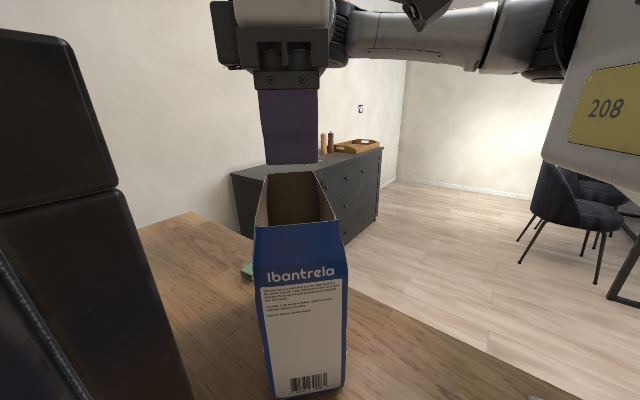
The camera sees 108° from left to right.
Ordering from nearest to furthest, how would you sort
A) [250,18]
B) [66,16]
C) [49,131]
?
[49,131], [250,18], [66,16]

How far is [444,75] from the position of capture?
3.121m

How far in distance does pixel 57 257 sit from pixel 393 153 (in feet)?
12.726

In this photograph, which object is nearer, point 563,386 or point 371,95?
point 563,386

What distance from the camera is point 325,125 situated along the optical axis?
214.8 centimetres

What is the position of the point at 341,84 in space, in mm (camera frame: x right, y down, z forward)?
(204, -1097, 2215)

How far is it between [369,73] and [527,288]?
2396mm

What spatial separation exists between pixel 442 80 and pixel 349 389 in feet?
12.476

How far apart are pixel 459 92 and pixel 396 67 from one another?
89.3 cm

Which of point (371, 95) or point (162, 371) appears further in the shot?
point (371, 95)

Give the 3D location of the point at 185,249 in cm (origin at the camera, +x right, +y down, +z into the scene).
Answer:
(-26.1, 9.6, 45.2)

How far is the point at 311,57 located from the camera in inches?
5.44

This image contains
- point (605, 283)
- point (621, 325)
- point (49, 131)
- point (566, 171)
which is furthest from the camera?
point (566, 171)

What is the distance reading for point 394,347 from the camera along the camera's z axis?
0.258 m

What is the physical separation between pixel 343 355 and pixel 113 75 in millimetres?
1322

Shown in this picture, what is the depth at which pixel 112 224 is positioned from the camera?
3.05 inches

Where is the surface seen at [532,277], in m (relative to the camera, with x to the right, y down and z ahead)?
(1.515, 0.553, 1.662)

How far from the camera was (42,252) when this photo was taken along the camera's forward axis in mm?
66

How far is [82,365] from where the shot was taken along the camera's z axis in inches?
3.11

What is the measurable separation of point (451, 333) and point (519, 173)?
2698mm

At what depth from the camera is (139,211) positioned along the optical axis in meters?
1.128

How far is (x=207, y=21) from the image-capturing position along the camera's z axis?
1195 mm

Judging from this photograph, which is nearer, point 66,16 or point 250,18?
point 250,18
